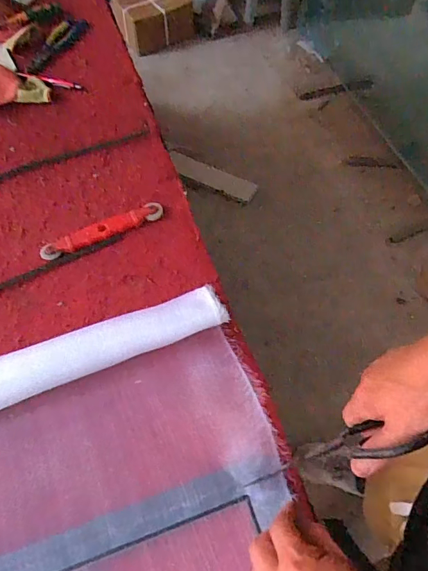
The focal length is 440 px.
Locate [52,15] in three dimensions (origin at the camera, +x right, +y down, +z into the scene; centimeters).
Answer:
(-37.5, -62.6, 102.0)

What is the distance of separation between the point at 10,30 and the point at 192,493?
0.997 metres

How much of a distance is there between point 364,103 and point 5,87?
5.504ft

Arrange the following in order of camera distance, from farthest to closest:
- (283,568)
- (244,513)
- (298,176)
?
(298,176)
(244,513)
(283,568)

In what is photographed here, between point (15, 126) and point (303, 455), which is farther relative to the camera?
point (15, 126)

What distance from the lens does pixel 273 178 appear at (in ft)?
6.870

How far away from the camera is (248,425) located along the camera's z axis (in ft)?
1.720

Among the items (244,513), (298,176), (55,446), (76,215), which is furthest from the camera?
(298,176)

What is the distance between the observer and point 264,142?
2.058 meters

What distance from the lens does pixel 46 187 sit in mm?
755

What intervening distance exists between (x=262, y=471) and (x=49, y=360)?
0.288 metres

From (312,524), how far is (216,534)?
0.111 m

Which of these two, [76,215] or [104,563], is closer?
[104,563]

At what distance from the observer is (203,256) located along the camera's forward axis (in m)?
0.695

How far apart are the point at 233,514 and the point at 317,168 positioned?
179.4 cm

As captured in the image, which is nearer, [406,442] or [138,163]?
[406,442]

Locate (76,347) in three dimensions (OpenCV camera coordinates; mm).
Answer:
(-173, 78, 558)

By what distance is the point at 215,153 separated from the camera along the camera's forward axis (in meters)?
2.096

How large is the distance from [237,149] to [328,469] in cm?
180.9

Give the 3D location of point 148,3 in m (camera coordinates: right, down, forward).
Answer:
(-0.372, -1.603, 2.494)

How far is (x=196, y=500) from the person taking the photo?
0.505 meters

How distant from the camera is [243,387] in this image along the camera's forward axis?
55.0 cm

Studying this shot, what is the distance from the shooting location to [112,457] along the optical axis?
538mm
